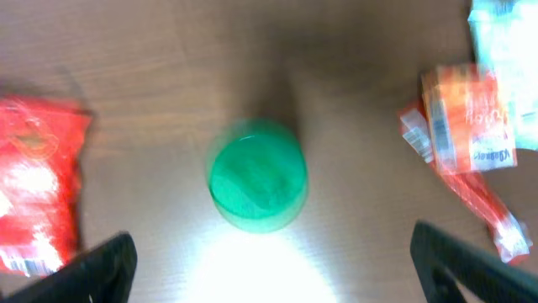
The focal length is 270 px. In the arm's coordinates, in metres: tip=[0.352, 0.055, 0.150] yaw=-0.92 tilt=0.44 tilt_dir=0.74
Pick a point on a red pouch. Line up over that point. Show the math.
Red pouch: pixel (44, 125)
Spot straight below the gripper: (271, 207)
Error right in the picture ≈ -0.215 m
Error up in the picture ≈ 0.057 m
Picture right, in the arm's axes = (cos(yaw), sin(yaw)) = (cos(-0.92), sin(-0.92)) = (0.606, -0.796)
Picture up, in the arm's axes = (-sin(yaw), cos(yaw)) = (0.796, 0.606)
Move = error right * picture right + error up * picture up = -0.215 * (0.606, -0.796) + 0.057 * (0.796, 0.606) = (-0.085, 0.206) m
Target = tip + move = (0.352, 0.055) + (-0.085, 0.206) = (0.267, 0.261) m
Length of the move = sqrt((-0.085)^2 + 0.206^2) = 0.223 m
Lined up already (within 0.02 m)? 0.223 >= 0.02, so no
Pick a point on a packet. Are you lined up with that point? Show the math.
Packet: pixel (473, 141)
Spot straight below the gripper: (271, 207)
Error right in the picture ≈ 0.160 m
Error up in the picture ≈ 0.044 m
Picture right, in the arm's axes = (cos(yaw), sin(yaw)) = (cos(-0.92), sin(-0.92)) = (0.606, -0.796)
Picture up, in the arm's axes = (-sin(yaw), cos(yaw)) = (0.796, 0.606)
Move = error right * picture right + error up * picture up = 0.160 * (0.606, -0.796) + 0.044 * (0.796, 0.606) = (0.132, -0.101) m
Target = tip + move = (0.352, 0.055) + (0.132, -0.101) = (0.484, -0.046) m
Length of the move = sqrt(0.132^2 + (-0.101)^2) = 0.166 m
Lined up (within 0.02 m)? 0.166 >= 0.02, so no
